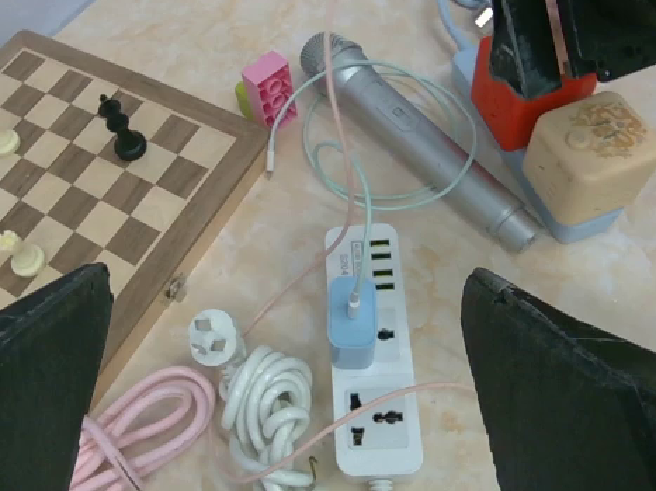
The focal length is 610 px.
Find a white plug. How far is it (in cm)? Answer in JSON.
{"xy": [214, 338], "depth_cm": 36.8}
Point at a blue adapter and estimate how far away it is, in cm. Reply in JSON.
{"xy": [354, 331], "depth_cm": 33.2}
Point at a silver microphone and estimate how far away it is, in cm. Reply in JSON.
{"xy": [405, 135], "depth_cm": 44.7}
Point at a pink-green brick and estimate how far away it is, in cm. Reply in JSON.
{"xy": [267, 86], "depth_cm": 46.2}
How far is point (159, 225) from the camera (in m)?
0.444
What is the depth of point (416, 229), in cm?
44.2
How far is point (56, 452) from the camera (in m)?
0.117
